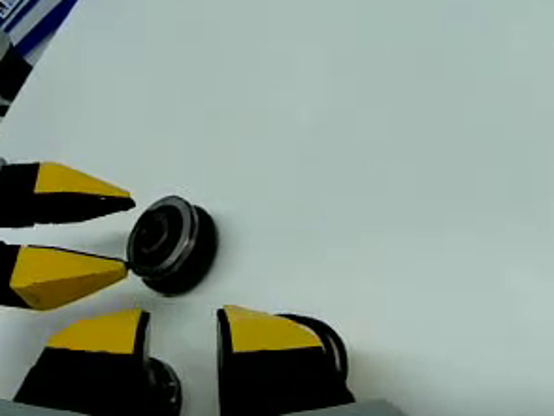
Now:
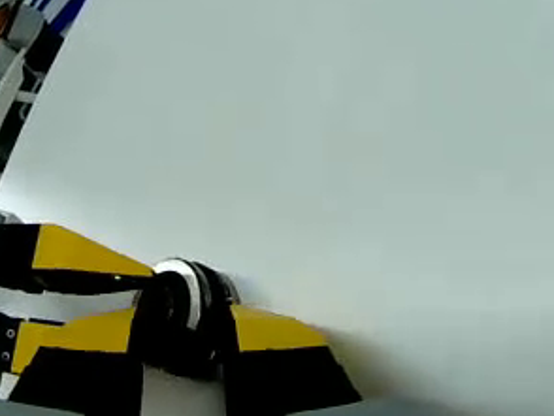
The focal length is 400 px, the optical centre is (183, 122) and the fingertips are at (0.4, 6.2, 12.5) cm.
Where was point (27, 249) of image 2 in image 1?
[29, 181]
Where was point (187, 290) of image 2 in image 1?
[183, 220]
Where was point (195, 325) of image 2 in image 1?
[182, 257]
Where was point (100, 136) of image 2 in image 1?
[87, 134]
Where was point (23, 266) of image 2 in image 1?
[25, 195]
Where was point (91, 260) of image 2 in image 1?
[84, 186]
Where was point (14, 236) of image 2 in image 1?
[16, 174]
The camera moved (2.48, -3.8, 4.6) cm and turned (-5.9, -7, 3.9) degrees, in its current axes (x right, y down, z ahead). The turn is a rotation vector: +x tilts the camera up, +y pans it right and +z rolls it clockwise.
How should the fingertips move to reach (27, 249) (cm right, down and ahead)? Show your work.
In image 1: (29, 181)
Lens distortion: too large to triangulate
Depth by eye ≈ 14.1 cm
Right of the camera ≈ -6.0 cm
Down from the camera ≈ 4.9 cm
From the fingertips = (right, down, depth) − fingertips = (-6.0, 4.9, 14.1) − (0.4, 6.2, 12.5) = (-6.4, -1.3, 1.6) cm
Between the fingers? no
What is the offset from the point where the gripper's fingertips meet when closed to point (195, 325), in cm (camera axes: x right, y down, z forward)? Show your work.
In image 1: (182, 257)
Lens distortion: too large to triangulate
Depth by eye ≈ 12.1 cm
Right of the camera ≈ 0.4 cm
Down from the camera ≈ 6.8 cm
From the fingertips = (right, down, depth) − fingertips = (0.4, 6.8, 12.1) − (0.4, 6.2, 12.5) = (0.0, 0.6, -0.4) cm
Between the fingers? yes
